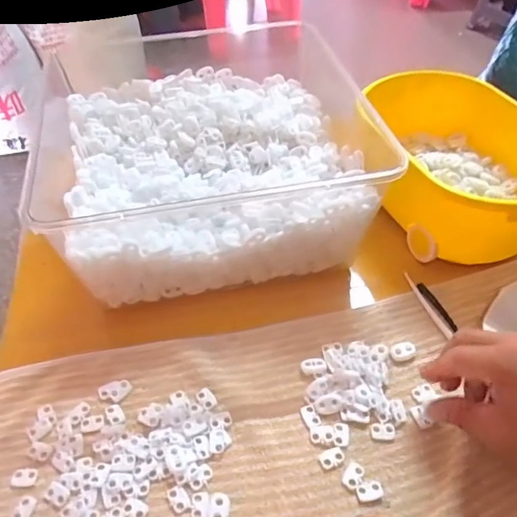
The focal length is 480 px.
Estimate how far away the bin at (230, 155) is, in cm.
50.2
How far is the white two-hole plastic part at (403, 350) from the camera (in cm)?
42.5
